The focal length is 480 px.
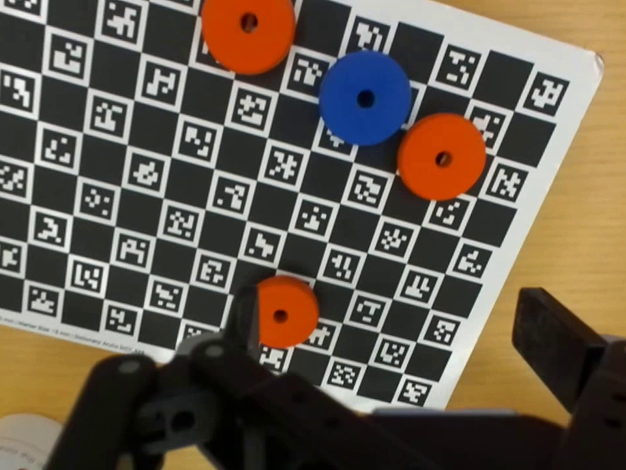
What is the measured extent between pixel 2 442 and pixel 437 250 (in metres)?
0.240

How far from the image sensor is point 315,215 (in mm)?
224

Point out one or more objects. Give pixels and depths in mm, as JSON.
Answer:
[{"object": "blue disc", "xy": [362, 75], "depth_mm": 194}]

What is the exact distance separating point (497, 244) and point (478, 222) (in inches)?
0.60

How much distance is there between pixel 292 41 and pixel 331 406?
15.0 cm

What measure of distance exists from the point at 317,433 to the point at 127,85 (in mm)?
176

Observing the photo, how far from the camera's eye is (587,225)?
244 mm

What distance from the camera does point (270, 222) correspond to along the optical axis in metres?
0.225

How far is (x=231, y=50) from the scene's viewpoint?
0.622ft

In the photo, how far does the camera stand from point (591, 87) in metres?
0.206

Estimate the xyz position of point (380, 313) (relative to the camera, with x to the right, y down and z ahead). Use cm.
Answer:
(3.4, 3.9, 24.2)

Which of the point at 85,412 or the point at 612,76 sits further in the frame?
the point at 612,76

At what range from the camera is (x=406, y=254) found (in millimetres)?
231

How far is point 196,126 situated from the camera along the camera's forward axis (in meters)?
0.210

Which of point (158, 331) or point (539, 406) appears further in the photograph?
point (539, 406)

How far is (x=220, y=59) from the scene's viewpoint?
19.1cm

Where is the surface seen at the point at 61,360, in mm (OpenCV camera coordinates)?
(-137, 68, 256)

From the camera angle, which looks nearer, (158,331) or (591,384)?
(591,384)
